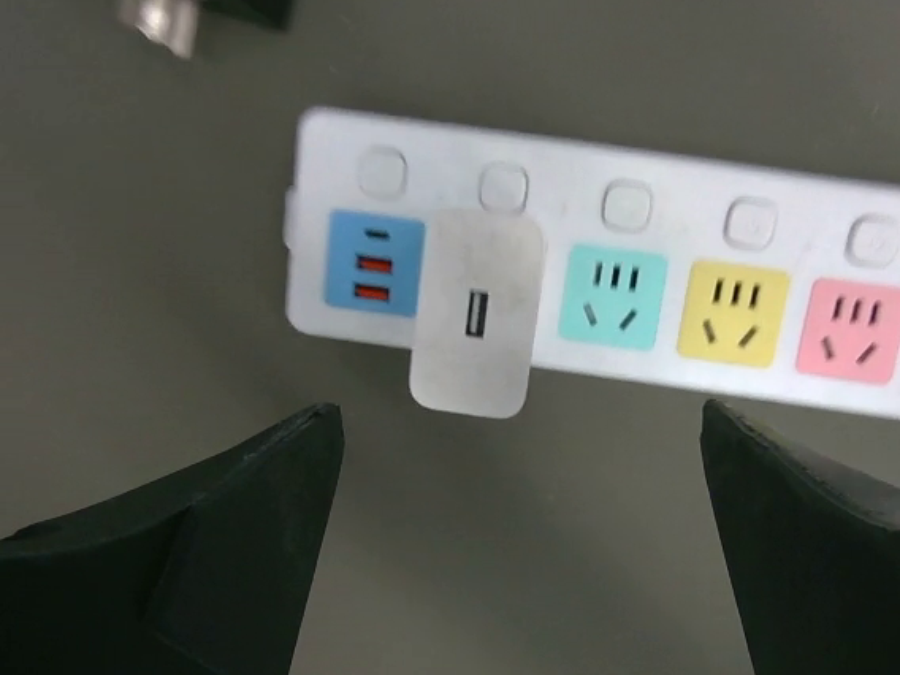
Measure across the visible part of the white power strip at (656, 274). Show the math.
Physical size ≈ 7.7 cm
Edges: (642, 381), (673, 157)
Apparent size = √((673 − 642)² + (381 − 157)²) = 226 px
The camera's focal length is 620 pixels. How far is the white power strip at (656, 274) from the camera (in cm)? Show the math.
Depth = focal length × physical size / apparent size = 620 × 7.7 / 226 = 21.1 cm
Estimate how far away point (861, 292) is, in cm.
21.0
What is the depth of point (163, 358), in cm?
25.8
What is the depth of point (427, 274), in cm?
16.2
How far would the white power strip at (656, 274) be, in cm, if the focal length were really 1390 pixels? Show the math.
Depth = focal length × physical size / apparent size = 1390 × 7.7 / 226 = 47.4 cm
